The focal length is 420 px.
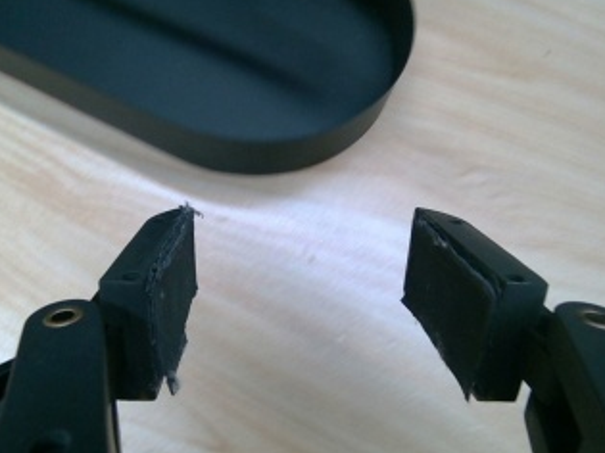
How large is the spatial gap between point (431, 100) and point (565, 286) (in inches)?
4.25

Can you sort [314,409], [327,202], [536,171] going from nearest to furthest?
[314,409], [327,202], [536,171]

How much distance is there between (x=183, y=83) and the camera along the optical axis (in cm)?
20.3

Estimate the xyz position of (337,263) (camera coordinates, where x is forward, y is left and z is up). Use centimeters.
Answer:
(18.1, -1.4, -1.6)

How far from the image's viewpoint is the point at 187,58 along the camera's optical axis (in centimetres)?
20.9

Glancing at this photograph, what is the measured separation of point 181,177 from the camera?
185 mm

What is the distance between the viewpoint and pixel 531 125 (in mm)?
224

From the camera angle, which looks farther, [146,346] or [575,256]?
[575,256]

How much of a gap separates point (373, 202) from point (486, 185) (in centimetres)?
5.7

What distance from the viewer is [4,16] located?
20.3 centimetres

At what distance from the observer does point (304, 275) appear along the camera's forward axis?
17.7cm

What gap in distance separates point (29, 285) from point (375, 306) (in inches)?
5.55

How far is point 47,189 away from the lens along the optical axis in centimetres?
17.4

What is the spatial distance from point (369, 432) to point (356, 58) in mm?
179

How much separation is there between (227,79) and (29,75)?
91 millimetres

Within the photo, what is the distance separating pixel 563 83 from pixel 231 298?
0.702ft

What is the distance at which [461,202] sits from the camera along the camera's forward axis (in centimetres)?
20.1

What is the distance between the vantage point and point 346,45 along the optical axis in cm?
22.7

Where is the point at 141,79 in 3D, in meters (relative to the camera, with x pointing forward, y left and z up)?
(0.200, 0.080, 0.073)

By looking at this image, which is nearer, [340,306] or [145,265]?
[145,265]

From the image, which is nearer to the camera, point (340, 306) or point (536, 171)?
point (340, 306)

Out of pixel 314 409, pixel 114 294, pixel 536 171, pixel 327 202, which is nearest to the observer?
pixel 114 294

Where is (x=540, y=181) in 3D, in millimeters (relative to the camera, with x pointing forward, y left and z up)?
(212, -115, 22)
